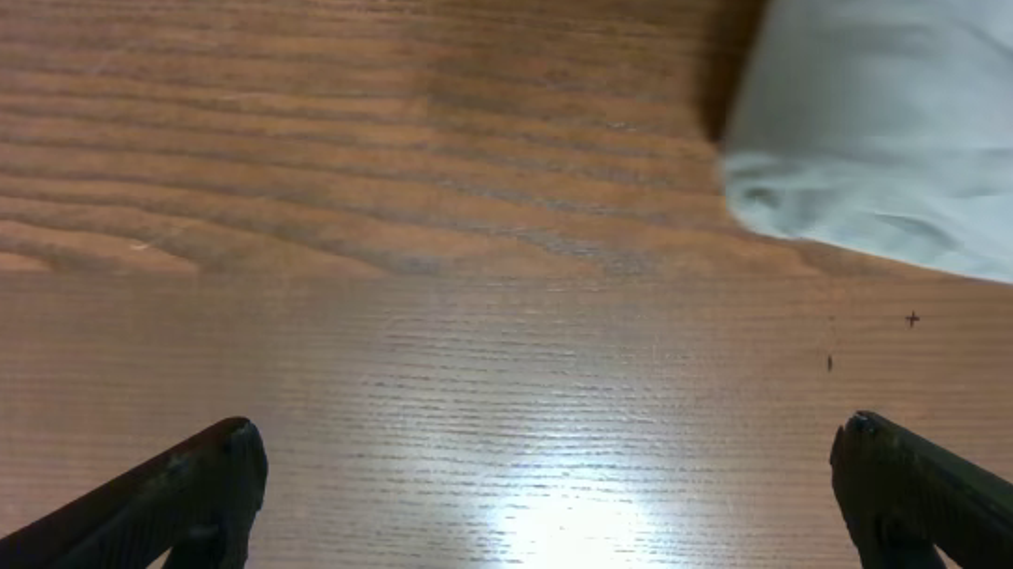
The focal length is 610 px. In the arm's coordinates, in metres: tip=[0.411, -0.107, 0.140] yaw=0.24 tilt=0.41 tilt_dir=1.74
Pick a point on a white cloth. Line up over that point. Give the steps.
White cloth: at (933, 140)
Going straight down, the gripper lands at: (536, 301)
Offset right in the picture: about 0.161 m
Offset up in the picture: about 0.067 m
Picture right, in the arm's axes = (cos(yaw), sin(yaw)) = (cos(0.24), sin(0.24)) = (0.971, 0.238)
Picture up, in the arm's axes = (-sin(yaw), cos(yaw)) = (-0.238, 0.971)
Move = offset right * picture right + offset up * picture up = 0.161 * (0.971, 0.238) + 0.067 * (-0.238, 0.971) = (0.140, 0.103) m
Target = tip + move = (0.411, -0.107) + (0.140, 0.103) = (0.551, -0.004) m
Length of the move = sqrt(0.140^2 + 0.103^2) = 0.174 m
Already lined up (within 0.02 m)? 0.174 >= 0.02, so no
